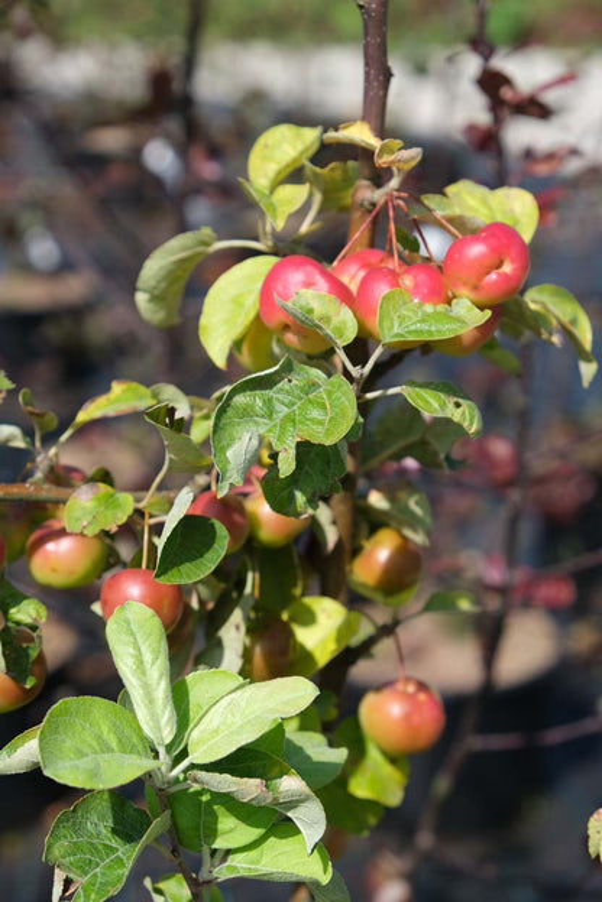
For a two-finger grasp, how wide is the blushed apple fruit located at (287, 289) (centimetres)?
About 3.3 cm.
Across, is the green leaf located at (280, 417) bigger than 6.5 cm? (yes/no)
No.
Measured side to side, is the small unripe fruit located at (403, 717) larger than 6.2 cm? (yes/no)
No.
real length of the cluster of crabapples located at (424, 284) (centimetres)?
About 9.6 cm.
Between the cluster of crabapples located at (424, 284) and the small unripe fruit located at (403, 717), what's closest to the camera?
The cluster of crabapples.
